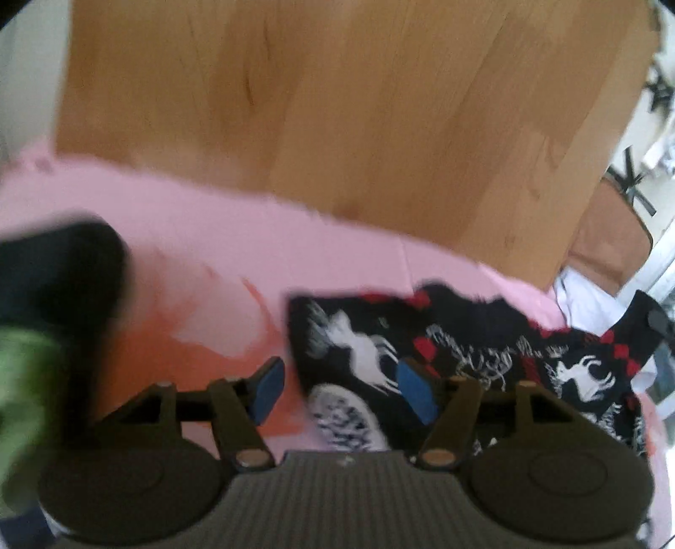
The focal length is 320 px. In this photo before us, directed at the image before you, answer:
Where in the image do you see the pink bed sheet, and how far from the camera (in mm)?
(236, 237), 303 mm

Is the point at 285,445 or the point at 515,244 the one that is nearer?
the point at 285,445

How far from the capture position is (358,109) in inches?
11.65

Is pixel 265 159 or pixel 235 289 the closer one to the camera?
pixel 235 289

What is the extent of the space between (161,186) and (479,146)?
14.93 inches

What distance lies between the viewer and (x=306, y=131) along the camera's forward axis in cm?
31.1

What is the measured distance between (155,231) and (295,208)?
0.171m

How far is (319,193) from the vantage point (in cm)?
36.2

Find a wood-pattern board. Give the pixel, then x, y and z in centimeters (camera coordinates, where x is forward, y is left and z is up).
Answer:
(338, 106), at (29.3, 0.7, 18.8)

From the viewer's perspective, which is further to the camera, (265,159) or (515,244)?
(515,244)

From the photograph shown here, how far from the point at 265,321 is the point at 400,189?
8.99 inches

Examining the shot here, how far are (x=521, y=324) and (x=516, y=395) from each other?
31.5 cm

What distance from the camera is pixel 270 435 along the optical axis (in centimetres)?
18.1

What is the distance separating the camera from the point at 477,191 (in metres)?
0.365

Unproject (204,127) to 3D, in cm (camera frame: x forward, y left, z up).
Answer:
(29.3, 15.4, 17.5)

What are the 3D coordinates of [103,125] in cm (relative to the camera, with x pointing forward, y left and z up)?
(25.9, 28.9, 19.3)

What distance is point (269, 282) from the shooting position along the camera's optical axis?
0.275m

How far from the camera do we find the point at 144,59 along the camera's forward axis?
0.721 feet

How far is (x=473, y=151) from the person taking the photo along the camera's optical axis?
0.328 meters
